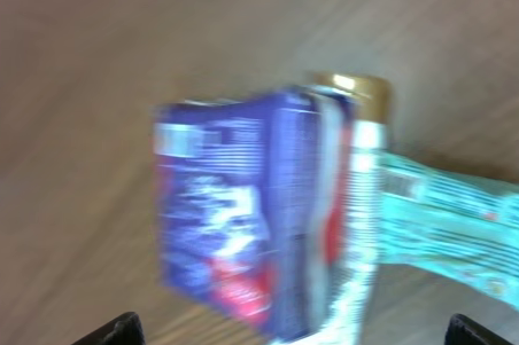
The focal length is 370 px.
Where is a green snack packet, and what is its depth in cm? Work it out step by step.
Pixel: (474, 228)
Edge pixels: (461, 282), (483, 178)
Apparent size = √((483 − 461)² + (282 − 178)²) = 106 px
Real size ≈ 6.7 cm
Depth = focal length × real size ÷ apparent size = 370 × 6.7 ÷ 106 = 23.4 cm
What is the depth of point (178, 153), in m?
0.217
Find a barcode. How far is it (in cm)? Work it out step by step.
Pixel: (178, 136)
Edge pixels: (179, 124), (179, 156)
Apparent size = 156 − 124 = 32 px
Real size ≈ 1.9 cm
Depth = focal length × real size ÷ apparent size = 370 × 1.9 ÷ 32 = 22.0 cm
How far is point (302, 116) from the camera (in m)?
0.164
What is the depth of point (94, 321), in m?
0.339
